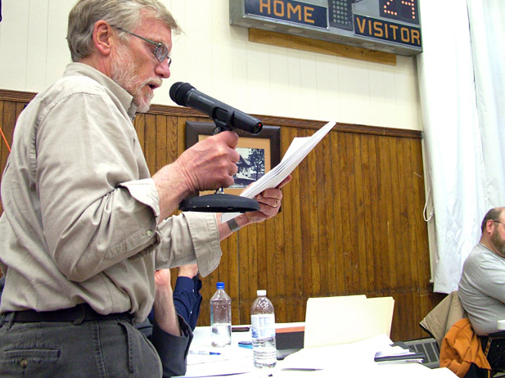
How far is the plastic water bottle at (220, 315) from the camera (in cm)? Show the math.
Edge pixels: (220, 282), (221, 348)
Physical size ≈ 36.2 cm
Size in the image = √((221 − 220)² + (348 − 282)²) = 66 px
Focal length ≈ 580 px
Depth = focal length × physical size / size in the image = 580 × 36.2 / 66 = 318.1 cm
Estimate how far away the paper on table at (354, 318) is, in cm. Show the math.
Edge pixels: (304, 323), (392, 317)
Physical size ≈ 27.9 cm
Size in the image = √((392 − 304)² + (323 − 317)²) = 88 px
Depth = focal length × physical size / size in the image = 580 × 27.9 / 88 = 183.9 cm
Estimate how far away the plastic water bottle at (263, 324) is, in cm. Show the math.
Edge pixels: (261, 289), (264, 368)
Physical size ≈ 25.8 cm
Size in the image = √((264 − 261)² + (368 − 289)²) = 79 px
Depth = focal length × physical size / size in the image = 580 × 25.8 / 79 = 189.4 cm
